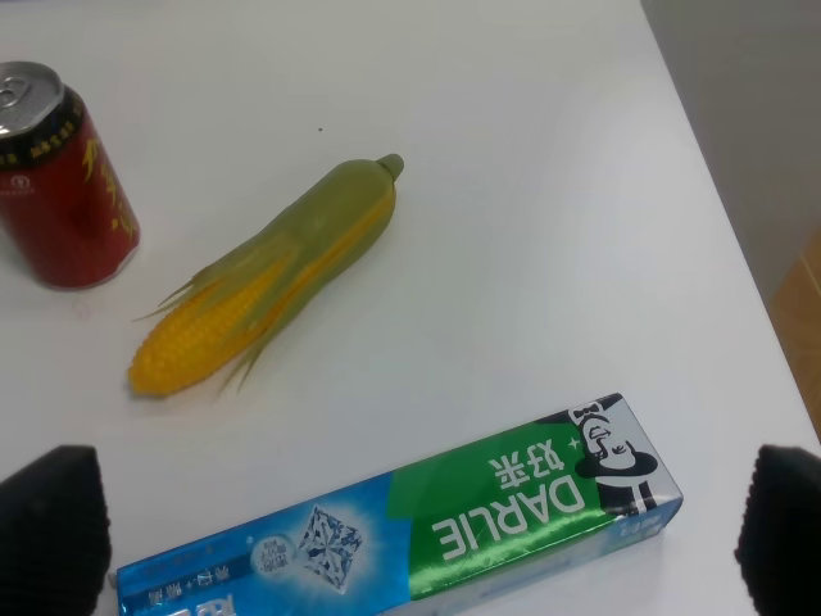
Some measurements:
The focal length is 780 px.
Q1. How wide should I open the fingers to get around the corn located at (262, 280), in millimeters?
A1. 50 millimeters

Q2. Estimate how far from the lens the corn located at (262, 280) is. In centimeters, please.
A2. 41.9 centimeters

